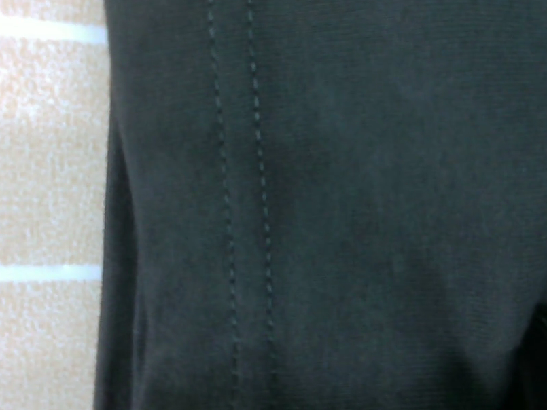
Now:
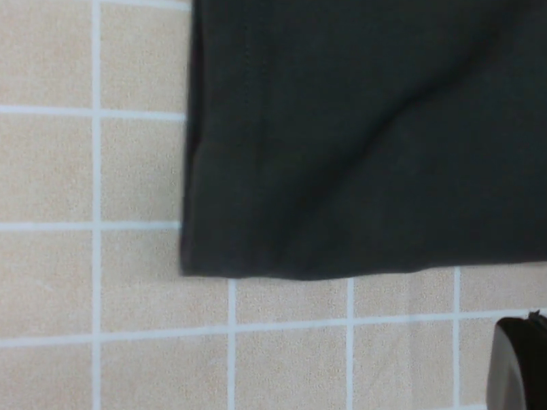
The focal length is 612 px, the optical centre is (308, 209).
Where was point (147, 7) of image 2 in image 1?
[73, 42]
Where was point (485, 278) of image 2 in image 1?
out of view
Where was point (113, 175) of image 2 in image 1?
out of view
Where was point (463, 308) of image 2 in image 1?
out of view
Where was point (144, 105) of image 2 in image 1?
[62, 255]
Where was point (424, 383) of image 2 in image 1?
out of view
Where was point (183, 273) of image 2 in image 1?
out of view
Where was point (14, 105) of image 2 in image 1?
out of view
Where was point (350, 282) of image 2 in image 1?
out of view
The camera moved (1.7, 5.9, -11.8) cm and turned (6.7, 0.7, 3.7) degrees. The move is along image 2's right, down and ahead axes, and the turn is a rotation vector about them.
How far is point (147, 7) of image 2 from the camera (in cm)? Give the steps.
In image 1: (73, 42)
Lens distortion: small
Without the rotation = (73, 42) rotated by (-6.7, -0.7, -3.7) degrees = (62, 131)
Shift in y = 131 - 7 = 124 px
Pixels from centre = 131 - 209 = -78 px
Depth = (focal length · move down - pixels from centre · move ahead) / shift = (612 · 5.9 - (-78) · (-11.8)) / 124 = (3610.8 - 920.4) / 124 = 2690.4 / 124 = 21.7 cm
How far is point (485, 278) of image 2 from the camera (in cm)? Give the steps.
In image 1: out of view, so can't triangulate
Estimated depth ≈ 26.2 cm
